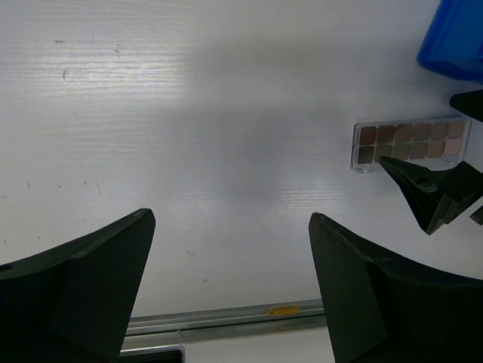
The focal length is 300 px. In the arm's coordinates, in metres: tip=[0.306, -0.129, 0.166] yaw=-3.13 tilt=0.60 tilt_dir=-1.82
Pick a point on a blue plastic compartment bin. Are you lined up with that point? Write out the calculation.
Blue plastic compartment bin: at (451, 49)
Spot straight below the gripper: (210, 154)
Gap right in the picture ≈ 0.211 m
Gap up in the picture ≈ 0.096 m
Picture right, in the arm's axes = (cos(yaw), sin(yaw)) = (cos(-3.13), sin(-3.13)) = (-1.000, -0.012)
Picture up, in the arm's axes = (-sin(yaw), cos(yaw)) = (0.012, -1.000)
Move = gap right · picture right + gap up · picture up = 0.211 · (-1.000, -0.012) + 0.096 · (0.012, -1.000) = (-0.210, -0.099) m
New position = tip + move = (0.306, -0.129) + (-0.210, -0.099) = (0.096, -0.228) m
Length of the move = √((-0.210)² + (-0.099)²) = 0.232 m
Lined up (within 0.02 m)? 0.232 ≥ 0.02, so no
